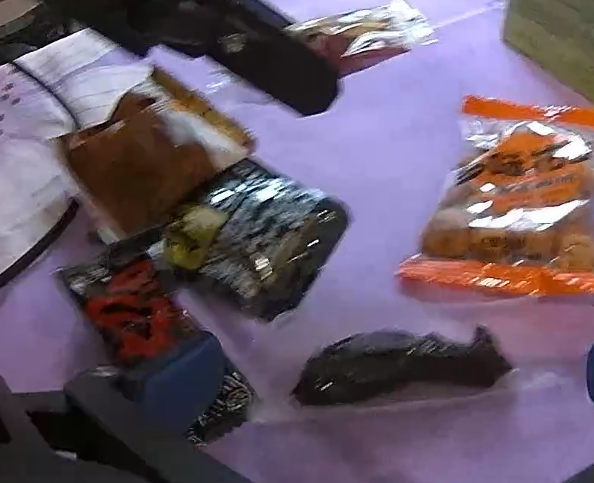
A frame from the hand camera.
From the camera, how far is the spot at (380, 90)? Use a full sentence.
The spot at (380, 90) lies at roughly 255 mm from the camera.
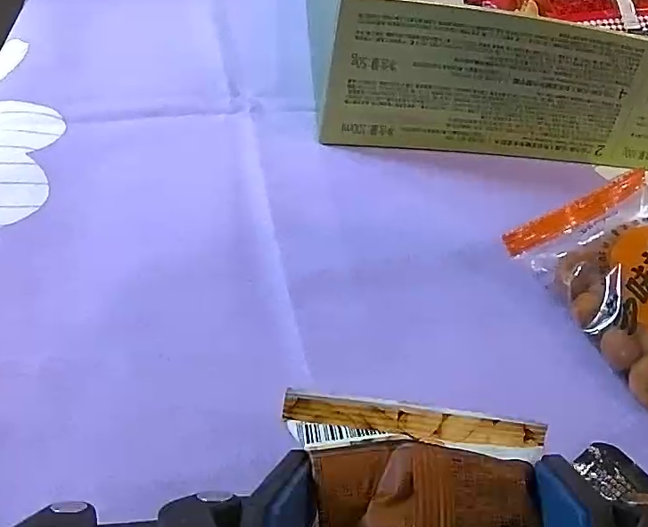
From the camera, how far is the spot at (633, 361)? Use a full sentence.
The spot at (633, 361) lies at roughly 199 mm from the camera.
